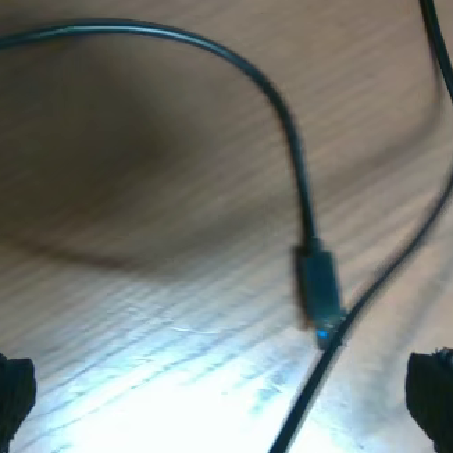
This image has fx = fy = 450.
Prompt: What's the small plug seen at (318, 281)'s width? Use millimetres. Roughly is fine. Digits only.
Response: 16

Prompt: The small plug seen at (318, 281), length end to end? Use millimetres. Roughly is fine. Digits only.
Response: 43

